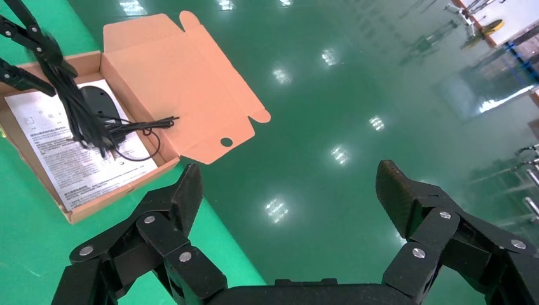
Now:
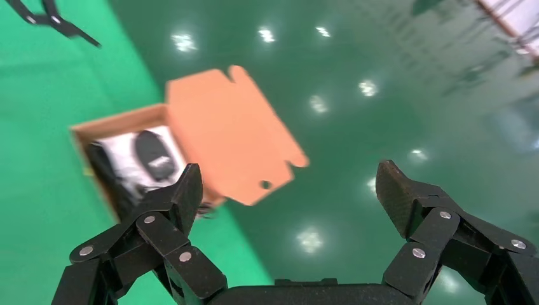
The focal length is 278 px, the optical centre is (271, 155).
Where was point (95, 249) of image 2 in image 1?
on the gripper
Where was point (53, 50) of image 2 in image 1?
out of view
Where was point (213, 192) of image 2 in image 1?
[165, 149]
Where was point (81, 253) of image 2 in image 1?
on the gripper
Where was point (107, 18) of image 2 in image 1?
out of view
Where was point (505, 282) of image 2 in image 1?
on the gripper
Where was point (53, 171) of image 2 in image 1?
out of view
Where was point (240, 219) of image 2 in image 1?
hidden
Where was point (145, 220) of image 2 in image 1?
on the gripper
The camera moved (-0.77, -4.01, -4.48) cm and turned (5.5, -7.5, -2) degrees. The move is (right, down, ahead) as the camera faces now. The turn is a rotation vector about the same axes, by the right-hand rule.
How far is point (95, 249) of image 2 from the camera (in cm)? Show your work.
Match in image 1: it moves with the camera, so can't triangulate
Depth ≈ 8.6 cm
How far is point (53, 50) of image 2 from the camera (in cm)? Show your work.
Match in image 1: out of view, so can't triangulate
Depth ≈ 58.1 cm
